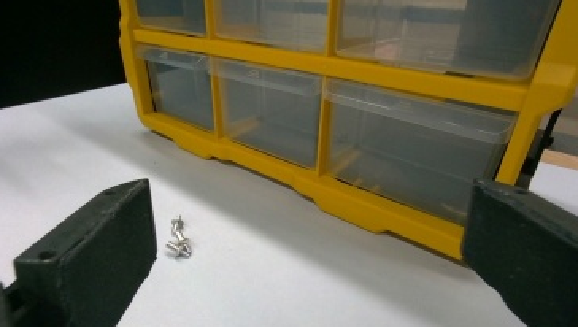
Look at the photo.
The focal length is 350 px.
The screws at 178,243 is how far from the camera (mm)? 239
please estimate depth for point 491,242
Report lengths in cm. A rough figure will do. 8
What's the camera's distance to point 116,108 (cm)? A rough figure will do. 49
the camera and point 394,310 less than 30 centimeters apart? Yes.
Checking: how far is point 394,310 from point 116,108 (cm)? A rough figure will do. 46
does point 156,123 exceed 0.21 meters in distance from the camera Yes.
